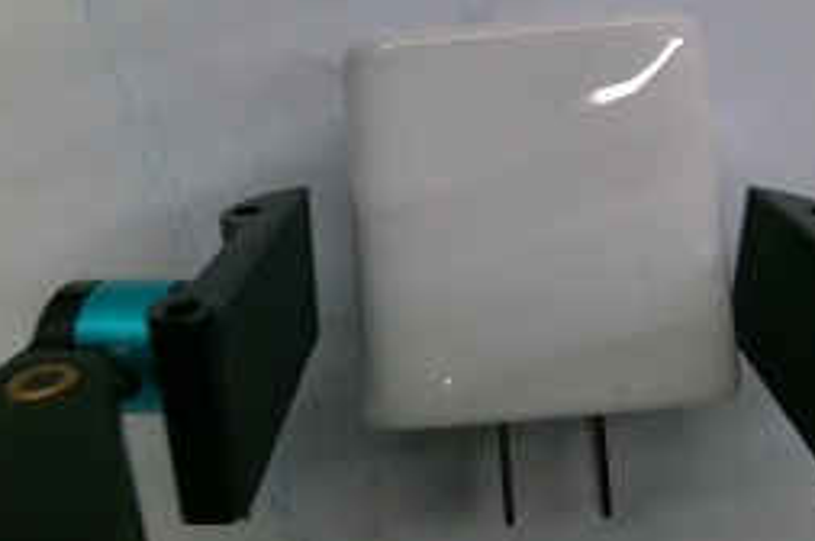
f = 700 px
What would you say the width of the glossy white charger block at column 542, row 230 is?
4.4 centimetres
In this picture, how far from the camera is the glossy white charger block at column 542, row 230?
8.6 centimetres
